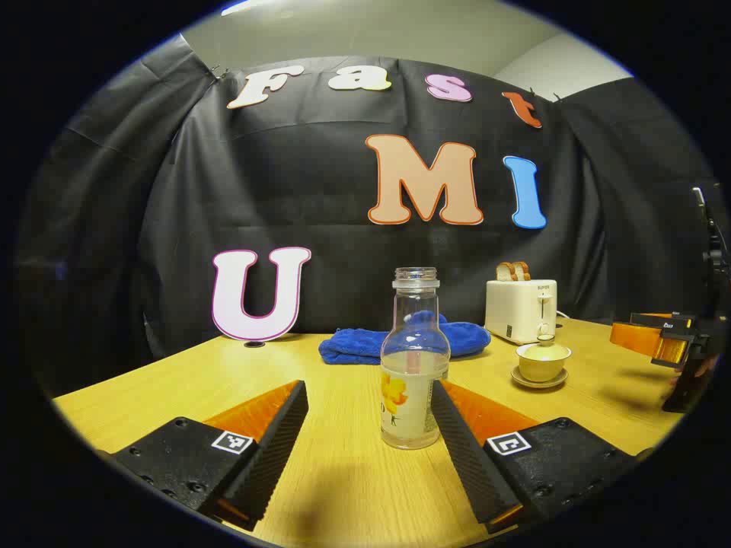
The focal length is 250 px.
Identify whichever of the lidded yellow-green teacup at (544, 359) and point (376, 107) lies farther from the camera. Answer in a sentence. Checking the lidded yellow-green teacup at (544, 359) against point (376, 107), the farther from the camera turns out to be point (376, 107).
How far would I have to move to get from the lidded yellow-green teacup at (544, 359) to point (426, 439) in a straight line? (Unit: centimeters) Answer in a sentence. The Euclidean distance from the lidded yellow-green teacup at (544, 359) to point (426, 439) measures 19.0 cm.
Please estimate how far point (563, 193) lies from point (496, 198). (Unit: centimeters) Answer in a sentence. Point (496, 198) lies at a distance from point (563, 193) of about 36.1 cm.
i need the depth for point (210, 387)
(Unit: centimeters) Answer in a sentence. The camera depth at point (210, 387) is 27.5 cm.
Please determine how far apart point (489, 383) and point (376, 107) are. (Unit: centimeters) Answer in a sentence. The distance from point (489, 383) to point (376, 107) is 87.7 cm.
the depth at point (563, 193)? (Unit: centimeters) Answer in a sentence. From where the picture was taken, point (563, 193) is about 66.2 cm away.
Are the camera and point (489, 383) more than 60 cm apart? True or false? False.
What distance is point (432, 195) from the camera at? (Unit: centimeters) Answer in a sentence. In this image, the depth of point (432, 195) is roughly 63.7 cm.
